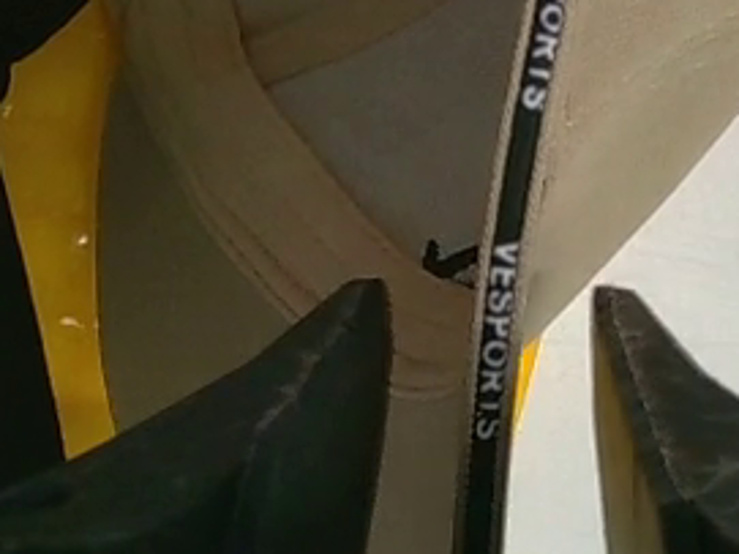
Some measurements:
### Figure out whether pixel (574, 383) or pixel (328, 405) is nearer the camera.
Pixel (328, 405)

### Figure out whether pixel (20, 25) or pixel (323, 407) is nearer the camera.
Pixel (323, 407)

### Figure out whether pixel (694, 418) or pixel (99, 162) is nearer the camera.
Pixel (694, 418)

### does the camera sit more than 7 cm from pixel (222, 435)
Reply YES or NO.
YES

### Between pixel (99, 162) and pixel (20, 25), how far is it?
Roughly 7.3 cm

